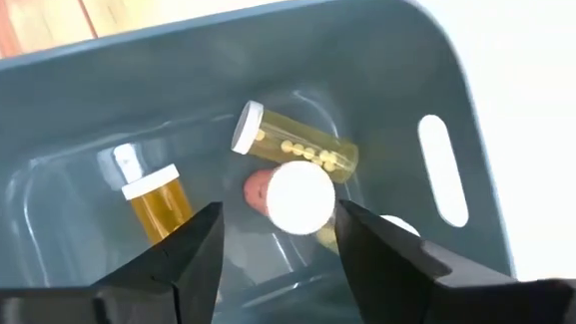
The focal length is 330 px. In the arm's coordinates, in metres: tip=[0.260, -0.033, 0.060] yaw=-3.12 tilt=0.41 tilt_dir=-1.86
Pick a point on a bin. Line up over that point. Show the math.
Bin: at (407, 45)
Spot straight below the gripper: (281, 214)
Gap right in the picture ≈ 0.047 m
Gap up in the picture ≈ 0.062 m
Picture right, in the arm's axes = (cos(yaw), sin(yaw)) = (cos(-3.12), sin(-3.12)) = (-1.000, -0.022)
Picture up, in the arm's axes = (-sin(yaw), cos(yaw)) = (0.022, -1.000)
Move = gap right × picture right + gap up × picture up = 0.047 × (-1.000, -0.022) + 0.062 × (0.022, -1.000) = (-0.046, -0.063) m
Goal = tip + move = (0.260, -0.033) + (-0.046, -0.063) = (0.214, -0.096) m
Length of the move = √((-0.046)² + (-0.063)²) = 0.078 m
Lined up before moving (within 0.02 m)? 0.078 ≥ 0.02, so no
